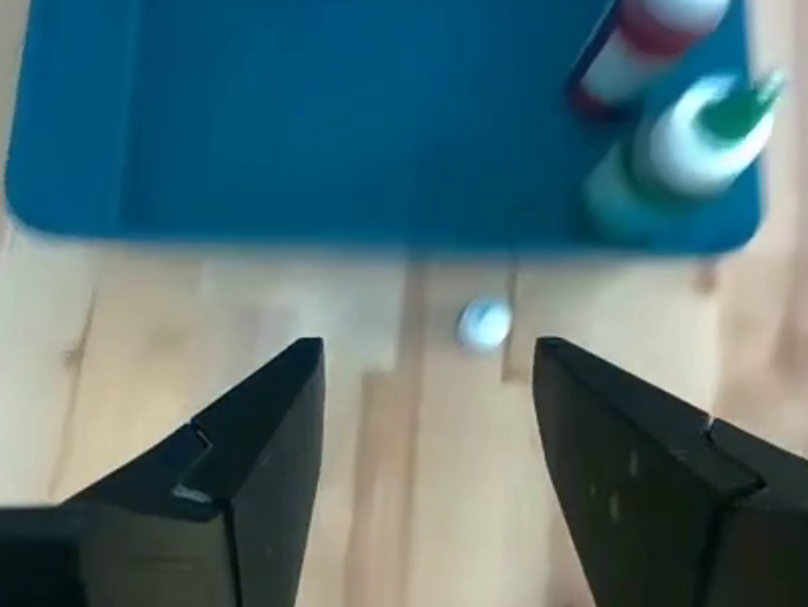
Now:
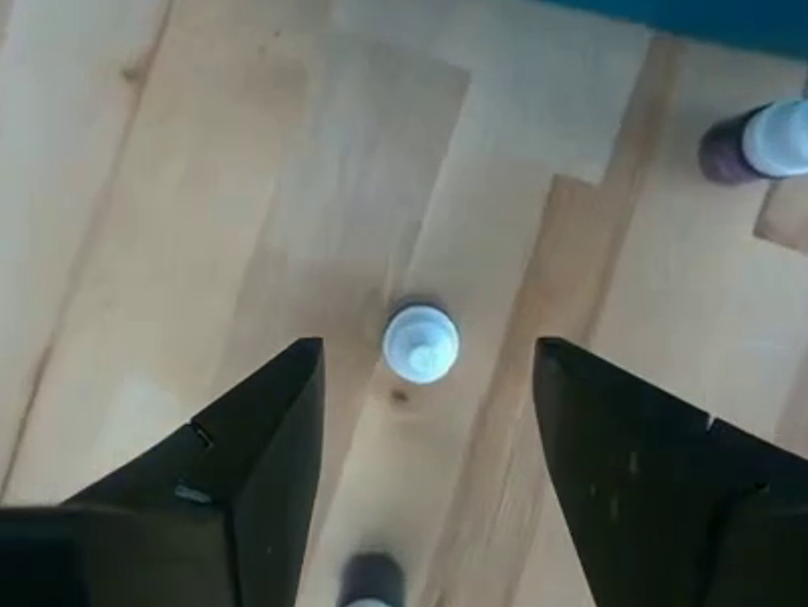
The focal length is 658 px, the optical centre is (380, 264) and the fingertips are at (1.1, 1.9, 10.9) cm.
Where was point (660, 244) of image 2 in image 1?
[443, 400]
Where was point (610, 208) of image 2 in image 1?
[404, 384]
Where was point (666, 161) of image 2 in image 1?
[434, 344]
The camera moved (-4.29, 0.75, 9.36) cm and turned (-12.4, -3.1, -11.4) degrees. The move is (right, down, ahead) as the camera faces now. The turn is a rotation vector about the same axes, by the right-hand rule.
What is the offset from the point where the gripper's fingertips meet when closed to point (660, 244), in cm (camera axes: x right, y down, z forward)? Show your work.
Match in image 1: (443, 400)
Lens distortion: small
With the camera's turn undone = (443, 400) rotated by (12.4, 3.1, 11.4) degrees = (463, 270)
Shift in x = 463 - 660 = -197 px
Pixels from centre = 463 - 380 = 83 px
Depth = (focal length * move right - pixels from centre * move ahead) / shift = (658 * (-4.29) - 83 * 9.36) / (-197) = (-2822.82 - 776.88) / (-197) = -3599.7 / (-197) = 18.3 cm
Right of the camera = (x - centre x) * depth / focal length = (660 - 380) * 18.3 / 658 = 7.8 cm
Down from the camera = (y - centre y) * depth / focal length = (244 - 264) * 18.3 / 658 = -0.6 cm
Offset = (right, down, depth) - fingertips = (7.8, -0.6, 18.3) - (1.1, 1.9, 10.9) = (6.7, -2.5, 7.4) cm
Would closing now pinch that exact spot? no
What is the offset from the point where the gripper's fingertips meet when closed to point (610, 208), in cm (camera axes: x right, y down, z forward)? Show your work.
Match in image 1: (404, 384)
Lens distortion: small
With the camera's turn undone = (404, 384) rotated by (12.4, 3.1, 11.4) degrees = (429, 247)
Shift in x = 429 - 610 = -181 px
Pixels from centre = 429 - 380 = 49 px
Depth = (focal length * move right - pixels from centre * move ahead) / shift = (658 * (-4.29) - 49 * 9.36) / (-181) = (-2822.82 - 458.64) / (-181) = -3281.46 / (-181) = 18.1 cm
Right of the camera = (x - centre x) * depth / focal length = (610 - 380) * 18.1 / 658 = 6.3 cm
Down from the camera = (y - centre y) * depth / focal length = (208 - 264) * 18.1 / 658 = -1.5 cm
Offset = (right, down, depth) - fingertips = (6.3, -1.5, 18.1) - (1.1, 1.9, 10.9) = (5.2, -3.4, 7.2) cm
Would closing now pinch that exact spot? no
